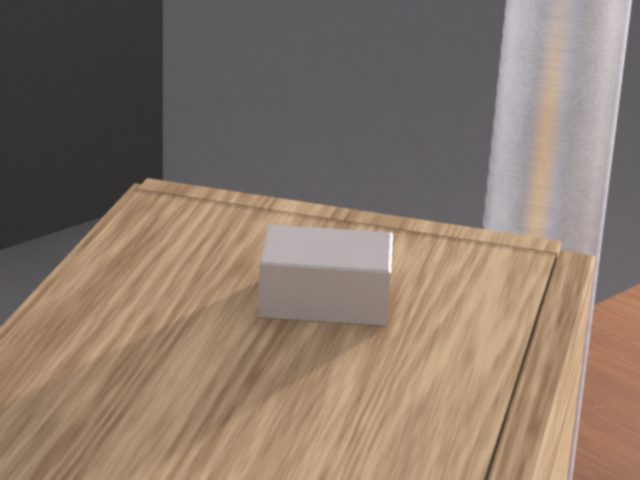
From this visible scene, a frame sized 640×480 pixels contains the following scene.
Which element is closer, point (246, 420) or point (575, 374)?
point (246, 420)

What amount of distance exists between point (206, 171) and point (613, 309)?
2633mm

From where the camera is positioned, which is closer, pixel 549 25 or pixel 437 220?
pixel 549 25

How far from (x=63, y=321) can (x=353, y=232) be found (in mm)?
109

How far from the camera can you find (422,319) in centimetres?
58.9

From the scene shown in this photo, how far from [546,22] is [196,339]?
412mm

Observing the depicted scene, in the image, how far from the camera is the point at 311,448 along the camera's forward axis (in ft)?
1.676

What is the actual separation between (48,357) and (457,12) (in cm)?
507.5

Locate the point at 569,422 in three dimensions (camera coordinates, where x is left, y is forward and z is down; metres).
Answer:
(-0.097, 0.642, 0.071)

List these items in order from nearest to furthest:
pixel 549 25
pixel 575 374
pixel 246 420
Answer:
pixel 246 420 → pixel 575 374 → pixel 549 25

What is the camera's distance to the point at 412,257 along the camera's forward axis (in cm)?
63.3

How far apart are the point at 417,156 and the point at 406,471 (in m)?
3.921

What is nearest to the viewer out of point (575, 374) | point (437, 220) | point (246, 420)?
point (246, 420)

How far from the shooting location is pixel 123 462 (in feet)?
1.639

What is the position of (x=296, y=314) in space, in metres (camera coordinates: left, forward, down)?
(0.008, 0.582, 0.026)

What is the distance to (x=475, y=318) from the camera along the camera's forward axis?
1.940ft

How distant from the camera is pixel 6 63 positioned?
11.895 ft

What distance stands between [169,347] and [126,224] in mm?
99

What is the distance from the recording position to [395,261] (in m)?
0.630

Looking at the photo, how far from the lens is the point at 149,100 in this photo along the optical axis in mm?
3953

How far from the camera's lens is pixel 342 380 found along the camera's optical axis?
0.549 m

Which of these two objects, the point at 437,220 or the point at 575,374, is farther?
the point at 437,220

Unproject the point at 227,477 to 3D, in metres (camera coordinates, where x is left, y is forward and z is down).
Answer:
(0.028, 0.495, 0.071)
